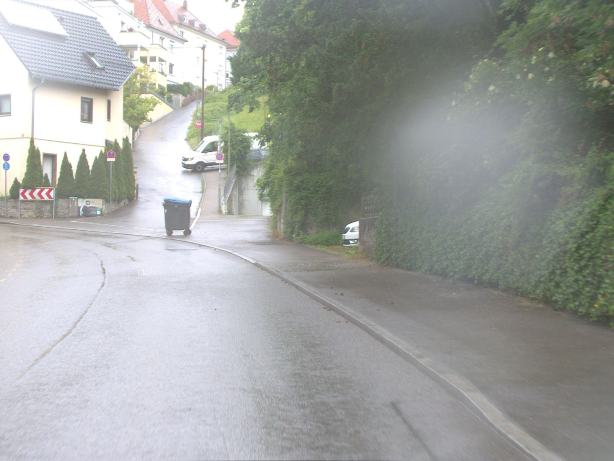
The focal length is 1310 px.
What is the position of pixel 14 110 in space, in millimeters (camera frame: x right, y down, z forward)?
(-15238, -6219, 68197)

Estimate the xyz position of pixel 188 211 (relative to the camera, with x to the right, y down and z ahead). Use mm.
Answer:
(-4436, -696, 49111)

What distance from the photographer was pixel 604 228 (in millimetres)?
15484

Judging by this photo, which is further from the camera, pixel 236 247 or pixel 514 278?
pixel 236 247

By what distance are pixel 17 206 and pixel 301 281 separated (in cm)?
4388

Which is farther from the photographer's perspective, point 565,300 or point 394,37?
point 394,37

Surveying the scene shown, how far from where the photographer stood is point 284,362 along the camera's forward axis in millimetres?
12920

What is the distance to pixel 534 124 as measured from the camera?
21.0 meters

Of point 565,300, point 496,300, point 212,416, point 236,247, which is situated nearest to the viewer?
point 212,416

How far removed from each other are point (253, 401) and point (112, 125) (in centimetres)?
6214

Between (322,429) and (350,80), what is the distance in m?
17.4

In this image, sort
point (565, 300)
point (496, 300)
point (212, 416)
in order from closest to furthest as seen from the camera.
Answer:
point (212, 416) → point (565, 300) → point (496, 300)

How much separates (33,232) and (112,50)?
13.6 metres

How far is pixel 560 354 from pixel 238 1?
32.1 metres

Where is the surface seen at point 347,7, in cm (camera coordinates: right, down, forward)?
(85, -459, 2732)

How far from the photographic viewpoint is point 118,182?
65117 mm

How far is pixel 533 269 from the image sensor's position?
19029mm

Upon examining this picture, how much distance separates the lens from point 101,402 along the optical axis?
34.0 feet

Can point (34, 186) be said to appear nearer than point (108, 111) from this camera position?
Yes

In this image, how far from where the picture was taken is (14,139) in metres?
67.8

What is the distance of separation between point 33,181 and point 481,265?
1828 inches

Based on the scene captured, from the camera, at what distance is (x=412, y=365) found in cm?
1285

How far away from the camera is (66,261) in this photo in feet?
213
